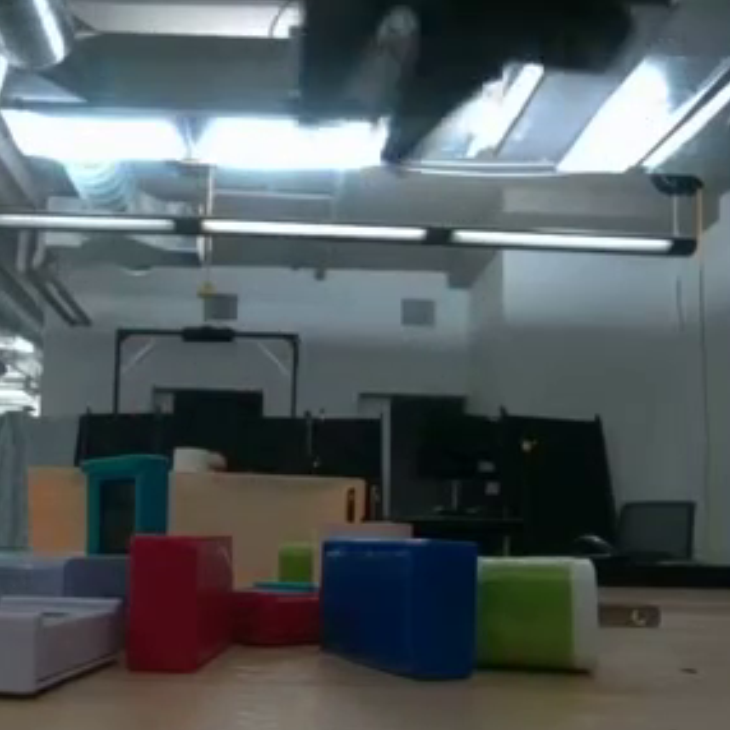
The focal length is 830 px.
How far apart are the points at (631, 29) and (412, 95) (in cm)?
9.2
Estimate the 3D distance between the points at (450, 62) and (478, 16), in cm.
1.8
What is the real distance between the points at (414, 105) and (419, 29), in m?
0.03
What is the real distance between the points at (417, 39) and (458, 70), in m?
0.03
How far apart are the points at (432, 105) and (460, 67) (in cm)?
1.6
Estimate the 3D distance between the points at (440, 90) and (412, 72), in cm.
1.8
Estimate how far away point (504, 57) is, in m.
0.29
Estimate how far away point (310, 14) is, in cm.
26.6
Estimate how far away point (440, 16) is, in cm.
30.5
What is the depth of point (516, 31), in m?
0.28
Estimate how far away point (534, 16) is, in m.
0.28
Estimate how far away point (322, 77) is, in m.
0.27
